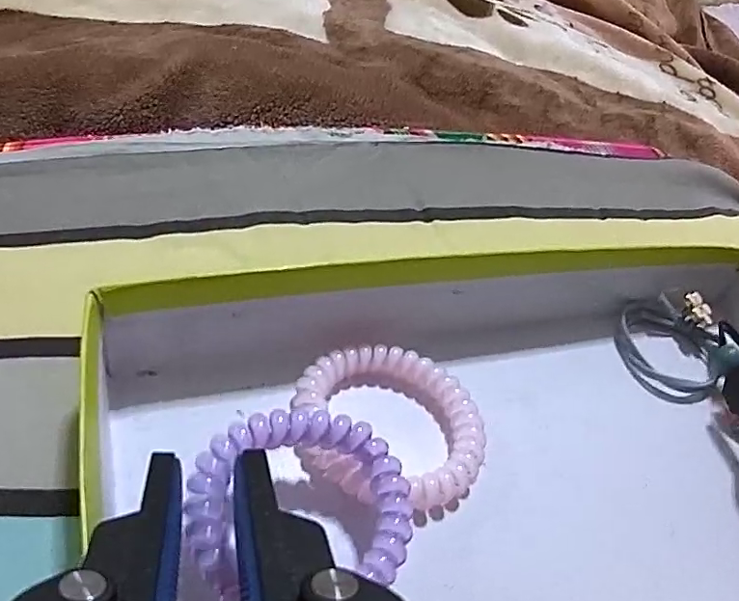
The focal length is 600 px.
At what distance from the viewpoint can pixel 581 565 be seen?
0.489 feet

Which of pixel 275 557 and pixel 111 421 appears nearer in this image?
pixel 275 557

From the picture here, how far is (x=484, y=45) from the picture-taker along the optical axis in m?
0.634

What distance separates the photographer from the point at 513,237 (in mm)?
250

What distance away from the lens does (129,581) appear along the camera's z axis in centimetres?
7.0

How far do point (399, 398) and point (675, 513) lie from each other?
103 millimetres

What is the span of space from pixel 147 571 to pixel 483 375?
136mm

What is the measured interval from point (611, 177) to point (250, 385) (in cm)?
24.8

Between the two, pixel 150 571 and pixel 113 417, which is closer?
pixel 150 571

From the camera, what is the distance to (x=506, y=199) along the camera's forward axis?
0.267 metres

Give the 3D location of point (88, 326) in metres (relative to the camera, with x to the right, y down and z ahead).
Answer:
(-0.066, 0.006, 0.129)

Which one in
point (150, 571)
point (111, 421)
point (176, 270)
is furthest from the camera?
point (176, 270)

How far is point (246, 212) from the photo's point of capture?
220 mm

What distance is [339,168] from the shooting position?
25.3 centimetres

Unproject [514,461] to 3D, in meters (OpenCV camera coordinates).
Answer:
(0.045, 0.046, 0.169)

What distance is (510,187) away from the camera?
274 mm

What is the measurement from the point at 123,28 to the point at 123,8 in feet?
0.199

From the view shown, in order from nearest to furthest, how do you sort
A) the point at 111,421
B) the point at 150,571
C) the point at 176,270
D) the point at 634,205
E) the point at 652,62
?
the point at 150,571 < the point at 111,421 < the point at 176,270 < the point at 634,205 < the point at 652,62

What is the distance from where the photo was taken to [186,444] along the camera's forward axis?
0.148 meters

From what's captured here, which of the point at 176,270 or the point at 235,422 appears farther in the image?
the point at 176,270

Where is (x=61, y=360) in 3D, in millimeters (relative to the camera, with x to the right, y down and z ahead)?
(-89, 18, 156)

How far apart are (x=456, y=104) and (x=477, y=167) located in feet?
0.861

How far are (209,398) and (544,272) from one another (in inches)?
4.57
